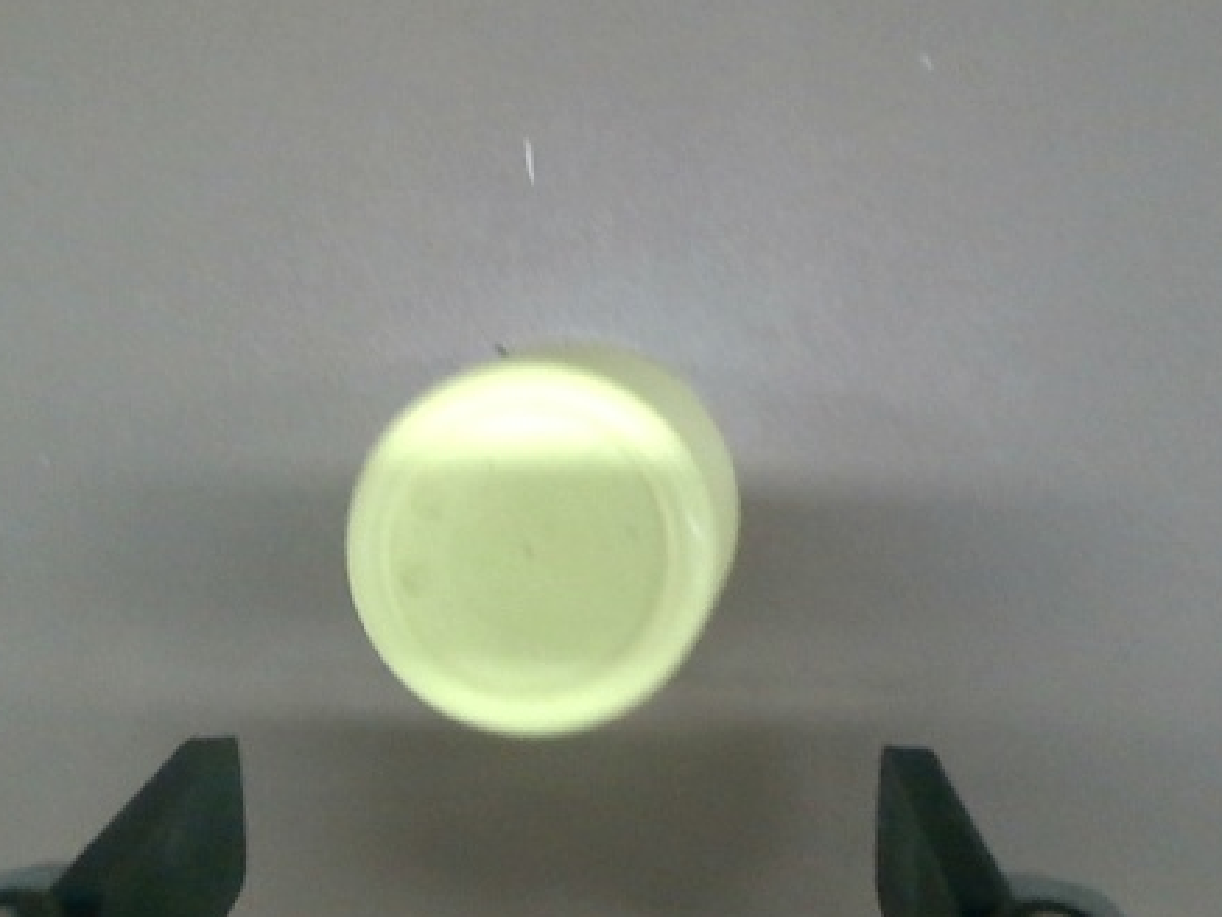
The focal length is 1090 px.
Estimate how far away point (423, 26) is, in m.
0.250
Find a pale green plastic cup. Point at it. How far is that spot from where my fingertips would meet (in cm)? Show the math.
Where the fingertips would meet: at (570, 772), depth ≈ 16.4 cm
Pale green plastic cup: at (543, 513), depth ≈ 16.0 cm
Ahead = object depth - fingertip depth = 16.0 - 16.4 = -0.4 cm
Right of the fingertips ≈ -0.4 cm
Down from the fingertips ≈ -4.0 cm
Distance = sqrt(ahead^2 + right^2 + down^2) = sqrt((-0.4)^2 + (-0.4)^2 + (-4.0)^2) = 4.0 cm
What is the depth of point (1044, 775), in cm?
24.1
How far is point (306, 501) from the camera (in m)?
0.246
